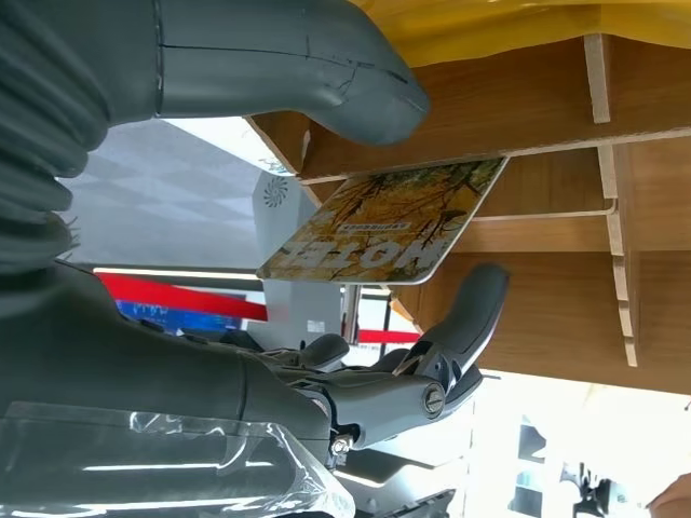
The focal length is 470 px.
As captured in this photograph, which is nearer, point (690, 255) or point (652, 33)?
point (652, 33)

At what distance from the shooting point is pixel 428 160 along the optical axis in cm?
13.9

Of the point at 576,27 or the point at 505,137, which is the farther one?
the point at 505,137

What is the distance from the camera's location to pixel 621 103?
0.11m

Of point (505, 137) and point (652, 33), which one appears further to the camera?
point (505, 137)

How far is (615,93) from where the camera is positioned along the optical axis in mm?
110

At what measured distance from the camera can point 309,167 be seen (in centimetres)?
17.3

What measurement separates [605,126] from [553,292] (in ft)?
0.45

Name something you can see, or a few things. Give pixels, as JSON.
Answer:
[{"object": "room key", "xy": [383, 221]}]

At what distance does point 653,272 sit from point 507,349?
0.252 feet

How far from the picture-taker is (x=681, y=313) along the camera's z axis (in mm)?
192

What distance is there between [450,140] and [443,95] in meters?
0.02

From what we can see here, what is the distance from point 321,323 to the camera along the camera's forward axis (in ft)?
4.02

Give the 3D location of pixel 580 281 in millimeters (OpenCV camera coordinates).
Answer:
(118, 11, 224)

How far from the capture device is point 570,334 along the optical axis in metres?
0.22

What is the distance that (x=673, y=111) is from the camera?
101mm

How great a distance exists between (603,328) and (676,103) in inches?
5.34

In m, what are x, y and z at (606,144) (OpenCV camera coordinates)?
(0.065, -0.029, 0.111)
